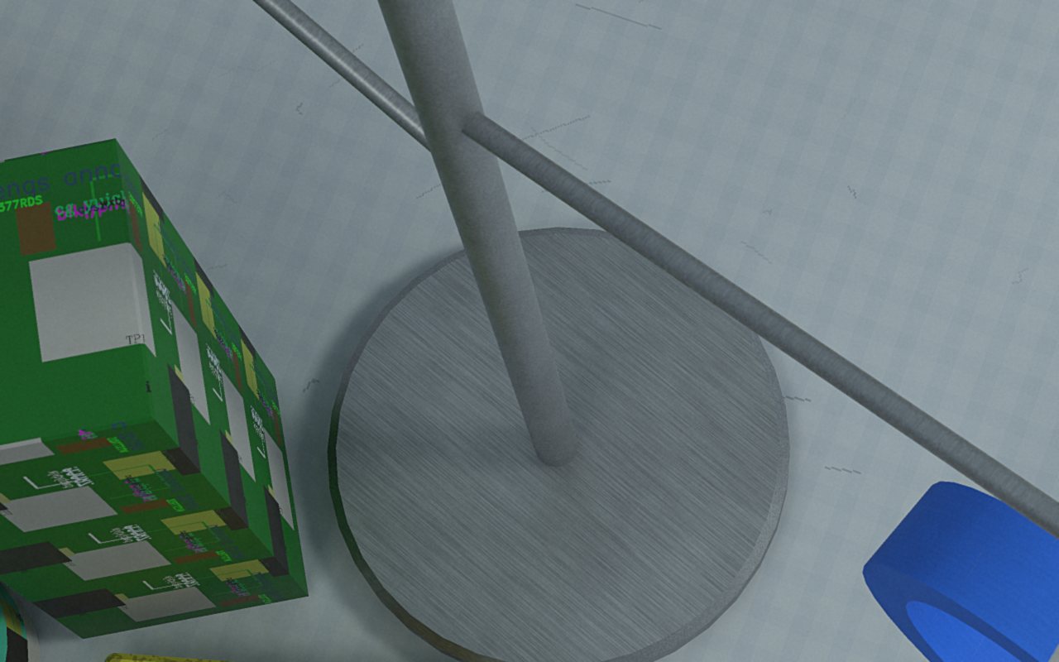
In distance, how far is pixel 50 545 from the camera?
28.40 inches

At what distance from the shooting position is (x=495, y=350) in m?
0.837

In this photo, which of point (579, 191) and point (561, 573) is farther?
point (561, 573)

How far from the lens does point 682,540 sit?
2.681 feet

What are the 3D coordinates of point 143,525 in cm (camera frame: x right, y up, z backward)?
(-9.6, -4.8, -71.8)

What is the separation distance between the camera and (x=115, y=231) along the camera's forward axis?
640 mm

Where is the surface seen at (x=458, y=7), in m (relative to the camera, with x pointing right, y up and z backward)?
(-0.022, 0.099, -0.881)

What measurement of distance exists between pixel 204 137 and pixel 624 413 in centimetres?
15.8

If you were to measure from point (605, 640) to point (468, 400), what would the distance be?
8.1 cm

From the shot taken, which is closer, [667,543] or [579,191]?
[579,191]

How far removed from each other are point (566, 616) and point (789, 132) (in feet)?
0.535

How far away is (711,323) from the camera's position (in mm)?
833

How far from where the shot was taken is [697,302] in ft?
2.741

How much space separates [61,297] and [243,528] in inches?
4.80

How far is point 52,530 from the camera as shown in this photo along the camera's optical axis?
2.317ft

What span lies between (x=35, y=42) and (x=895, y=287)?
0.902 ft

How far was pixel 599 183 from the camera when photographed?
86.3cm

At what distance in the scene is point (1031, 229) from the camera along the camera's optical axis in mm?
848

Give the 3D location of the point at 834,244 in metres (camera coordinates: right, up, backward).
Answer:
(0.090, 0.026, -0.851)

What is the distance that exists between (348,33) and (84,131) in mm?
86
